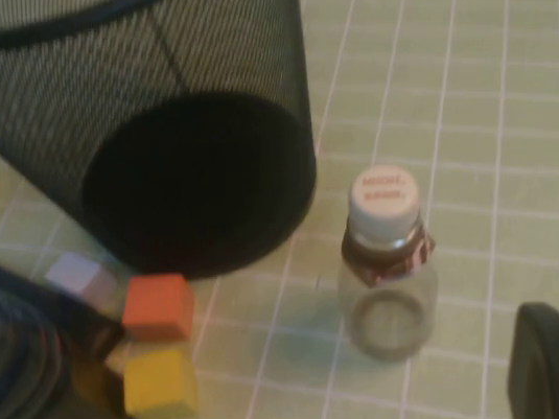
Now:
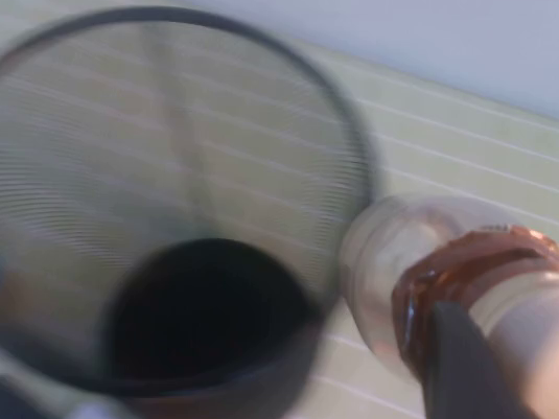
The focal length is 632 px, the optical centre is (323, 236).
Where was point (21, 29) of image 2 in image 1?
out of view
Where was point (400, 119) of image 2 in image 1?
out of view
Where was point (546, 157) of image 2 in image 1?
out of view
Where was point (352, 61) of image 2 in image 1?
out of view
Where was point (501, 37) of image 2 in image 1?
out of view
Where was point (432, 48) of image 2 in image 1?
out of view
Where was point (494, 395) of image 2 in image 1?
on the gripper
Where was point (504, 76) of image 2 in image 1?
out of view
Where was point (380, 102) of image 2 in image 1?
out of view
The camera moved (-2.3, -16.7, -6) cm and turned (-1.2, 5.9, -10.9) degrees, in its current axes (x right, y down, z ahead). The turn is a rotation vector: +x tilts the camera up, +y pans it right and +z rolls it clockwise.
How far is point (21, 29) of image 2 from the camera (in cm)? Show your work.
Same point in image 1: out of view, so can't triangulate
Estimated depth ~ 74.0 cm
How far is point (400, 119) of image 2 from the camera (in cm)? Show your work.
Same point in image 1: out of view, so can't triangulate
Estimated depth ~ 71.2 cm
